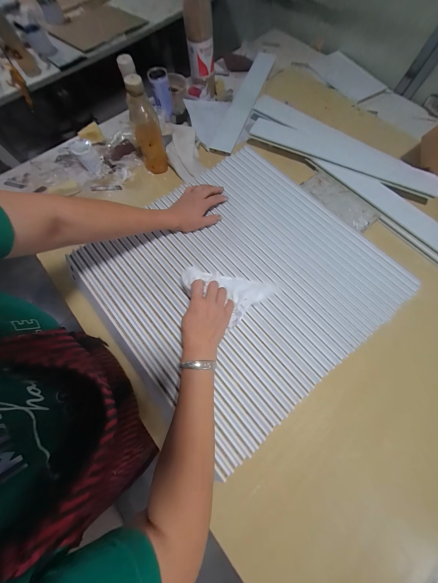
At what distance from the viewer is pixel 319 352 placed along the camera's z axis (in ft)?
1.223

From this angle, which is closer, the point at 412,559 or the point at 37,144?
the point at 412,559

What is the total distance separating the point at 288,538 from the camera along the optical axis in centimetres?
34.6

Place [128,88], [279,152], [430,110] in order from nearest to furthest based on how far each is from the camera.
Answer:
1. [128,88]
2. [279,152]
3. [430,110]

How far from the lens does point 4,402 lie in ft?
0.526

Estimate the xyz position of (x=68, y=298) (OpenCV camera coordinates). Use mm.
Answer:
(-389, 18, 478)

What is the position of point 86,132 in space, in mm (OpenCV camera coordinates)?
(-471, -566, 661)

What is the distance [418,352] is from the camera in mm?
427

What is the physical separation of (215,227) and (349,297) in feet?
1.141

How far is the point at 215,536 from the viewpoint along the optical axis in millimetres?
331

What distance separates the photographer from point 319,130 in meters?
0.585

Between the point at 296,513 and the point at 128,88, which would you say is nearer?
the point at 296,513

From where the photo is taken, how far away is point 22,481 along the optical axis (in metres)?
0.136

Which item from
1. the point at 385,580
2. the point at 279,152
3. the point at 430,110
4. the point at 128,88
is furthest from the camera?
the point at 430,110

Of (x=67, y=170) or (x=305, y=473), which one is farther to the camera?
(x=67, y=170)

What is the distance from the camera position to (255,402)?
34.8cm

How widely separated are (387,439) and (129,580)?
0.474m

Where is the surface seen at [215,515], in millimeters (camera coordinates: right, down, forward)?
(-7, 419, 344)

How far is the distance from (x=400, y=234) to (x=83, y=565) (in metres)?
0.785

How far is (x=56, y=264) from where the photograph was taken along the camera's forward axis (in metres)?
0.539

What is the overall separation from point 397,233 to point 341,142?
0.335 m

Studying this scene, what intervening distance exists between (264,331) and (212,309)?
0.134 m

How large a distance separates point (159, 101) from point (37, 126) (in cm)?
90.7
